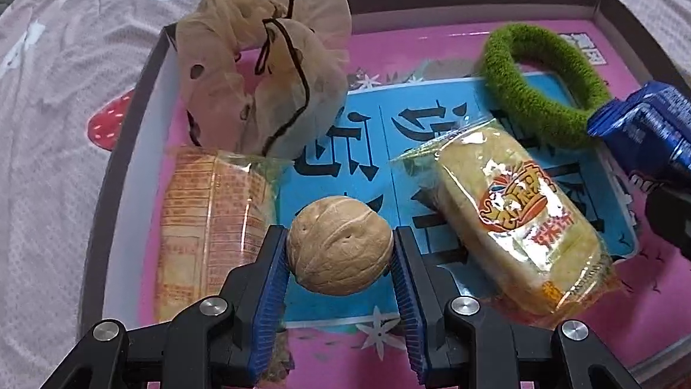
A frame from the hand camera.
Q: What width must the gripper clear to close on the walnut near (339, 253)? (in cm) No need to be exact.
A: roughly 3 cm
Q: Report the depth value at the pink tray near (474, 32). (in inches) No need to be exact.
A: roughly 8 in
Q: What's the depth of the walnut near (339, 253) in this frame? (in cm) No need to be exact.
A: roughly 10 cm
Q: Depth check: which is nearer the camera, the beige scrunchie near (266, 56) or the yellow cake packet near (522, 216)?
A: the yellow cake packet
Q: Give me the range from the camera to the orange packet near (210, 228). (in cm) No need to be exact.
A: roughly 12 cm
